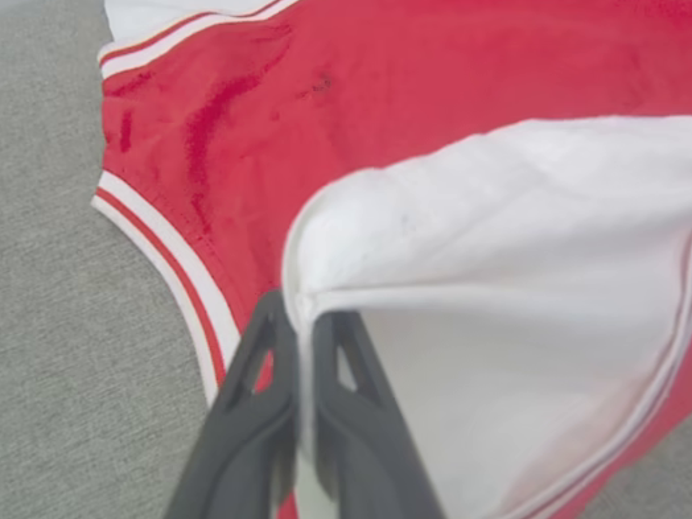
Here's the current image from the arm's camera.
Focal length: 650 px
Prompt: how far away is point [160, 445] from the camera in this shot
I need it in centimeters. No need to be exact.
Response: Estimated at 20 centimeters.

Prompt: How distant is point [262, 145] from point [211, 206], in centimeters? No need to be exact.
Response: Best guess: 3 centimeters.

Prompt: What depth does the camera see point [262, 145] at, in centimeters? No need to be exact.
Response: 26 centimeters.

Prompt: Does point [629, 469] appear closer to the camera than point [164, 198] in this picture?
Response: Yes

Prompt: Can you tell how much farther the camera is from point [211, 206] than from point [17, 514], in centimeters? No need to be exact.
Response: Roughly 5 centimeters.

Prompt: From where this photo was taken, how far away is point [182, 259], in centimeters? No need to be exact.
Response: Somewhere near 24 centimeters.

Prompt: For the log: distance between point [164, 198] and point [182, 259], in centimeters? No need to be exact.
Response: My estimate is 3 centimeters.

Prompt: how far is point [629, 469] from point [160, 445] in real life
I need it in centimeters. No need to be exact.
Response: Looks like 14 centimeters.

